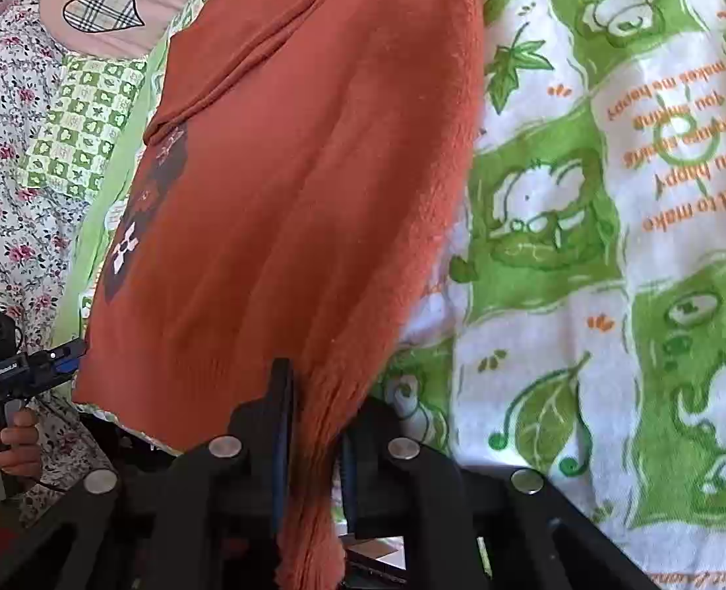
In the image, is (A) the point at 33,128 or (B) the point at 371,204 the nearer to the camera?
(B) the point at 371,204

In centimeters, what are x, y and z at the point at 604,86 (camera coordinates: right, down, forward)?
(5.9, -4.7, 7.5)

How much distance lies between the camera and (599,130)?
0.247 ft

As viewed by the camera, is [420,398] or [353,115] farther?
[353,115]

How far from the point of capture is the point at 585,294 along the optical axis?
74 mm

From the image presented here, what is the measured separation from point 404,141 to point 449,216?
0.032 meters

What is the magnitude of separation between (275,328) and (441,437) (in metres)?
0.074

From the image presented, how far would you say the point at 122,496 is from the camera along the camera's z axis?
2.46 inches

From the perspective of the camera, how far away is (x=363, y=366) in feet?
0.316

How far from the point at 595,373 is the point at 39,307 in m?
0.822

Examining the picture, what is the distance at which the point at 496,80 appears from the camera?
100mm

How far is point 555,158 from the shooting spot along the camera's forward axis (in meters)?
0.084

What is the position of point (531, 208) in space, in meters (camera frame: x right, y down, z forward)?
(0.039, -0.019, 0.087)

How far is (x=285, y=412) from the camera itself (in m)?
0.094

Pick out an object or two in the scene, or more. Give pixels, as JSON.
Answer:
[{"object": "sweater", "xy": [315, 175]}]

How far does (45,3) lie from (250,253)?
959 mm

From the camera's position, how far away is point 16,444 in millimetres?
269
